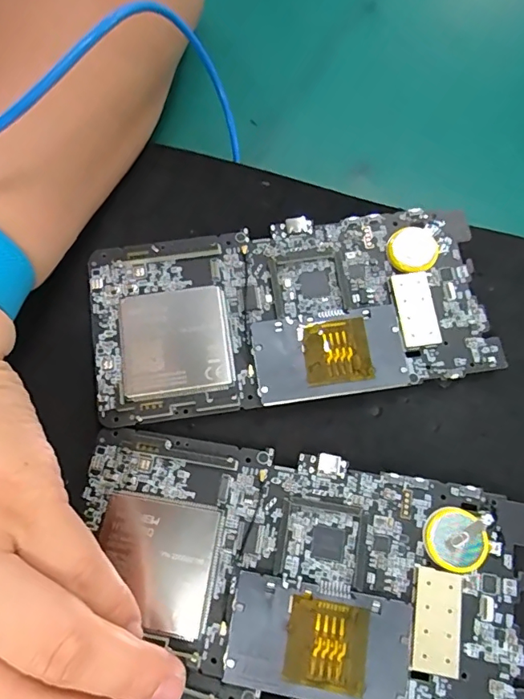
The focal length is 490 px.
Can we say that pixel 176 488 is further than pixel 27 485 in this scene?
Yes

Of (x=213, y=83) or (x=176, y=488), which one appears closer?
(x=176, y=488)

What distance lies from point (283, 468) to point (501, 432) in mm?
87

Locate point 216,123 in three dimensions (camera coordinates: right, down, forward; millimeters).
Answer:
(-21, -106, 227)

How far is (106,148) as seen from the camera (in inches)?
7.58

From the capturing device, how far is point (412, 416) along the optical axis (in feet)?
0.627

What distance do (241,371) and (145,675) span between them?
0.335 ft

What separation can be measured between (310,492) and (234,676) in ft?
0.204

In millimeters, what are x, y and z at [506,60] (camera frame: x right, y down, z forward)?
(246, -291, 490)

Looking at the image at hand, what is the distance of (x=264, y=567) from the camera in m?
0.168

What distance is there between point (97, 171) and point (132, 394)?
0.295 feet

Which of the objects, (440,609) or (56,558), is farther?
(440,609)

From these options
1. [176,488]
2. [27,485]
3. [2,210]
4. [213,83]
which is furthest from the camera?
[213,83]

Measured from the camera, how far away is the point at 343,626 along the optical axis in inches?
6.22

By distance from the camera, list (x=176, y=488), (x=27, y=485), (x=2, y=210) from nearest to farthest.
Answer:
(x=27, y=485) < (x=2, y=210) < (x=176, y=488)

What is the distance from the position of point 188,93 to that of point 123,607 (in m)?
0.210

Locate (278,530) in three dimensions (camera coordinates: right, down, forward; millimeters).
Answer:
(6, 64, 172)

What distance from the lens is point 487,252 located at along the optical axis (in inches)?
8.55

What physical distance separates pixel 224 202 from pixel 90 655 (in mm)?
170

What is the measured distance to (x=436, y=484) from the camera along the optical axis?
6.85 inches

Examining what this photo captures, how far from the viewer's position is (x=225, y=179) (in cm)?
21.8

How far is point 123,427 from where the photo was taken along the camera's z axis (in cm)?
18.5

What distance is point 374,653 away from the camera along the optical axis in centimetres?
15.5
